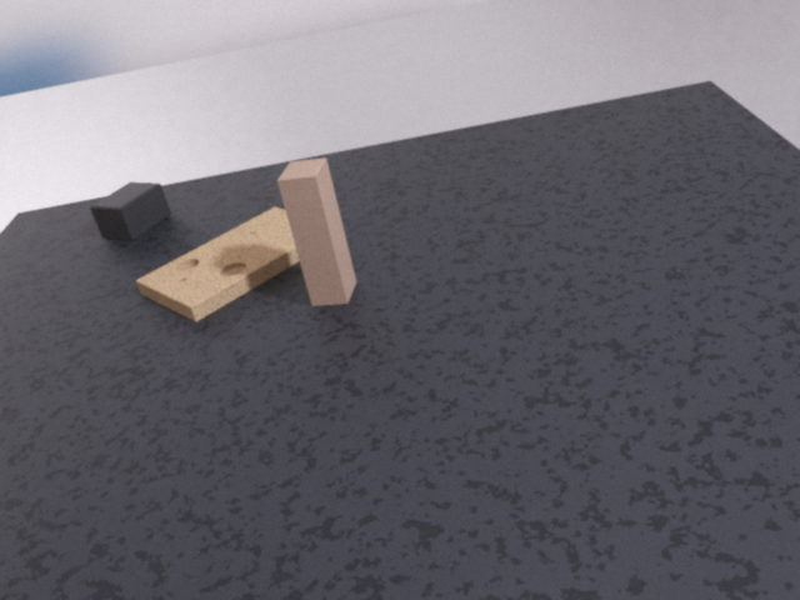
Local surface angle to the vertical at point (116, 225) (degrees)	0 deg
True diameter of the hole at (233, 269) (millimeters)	19 millimetres
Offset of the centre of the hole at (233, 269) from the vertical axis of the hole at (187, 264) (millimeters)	42 millimetres
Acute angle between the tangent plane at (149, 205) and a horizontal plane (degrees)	90 deg
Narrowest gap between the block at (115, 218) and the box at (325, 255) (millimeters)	211 millimetres
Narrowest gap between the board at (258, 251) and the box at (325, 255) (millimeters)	44 millimetres
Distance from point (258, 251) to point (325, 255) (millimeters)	99 millimetres
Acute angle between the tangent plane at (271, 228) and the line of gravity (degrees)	90 deg
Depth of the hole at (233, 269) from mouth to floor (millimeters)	4 millimetres
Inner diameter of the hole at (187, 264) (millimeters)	17 millimetres
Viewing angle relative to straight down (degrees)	60 deg
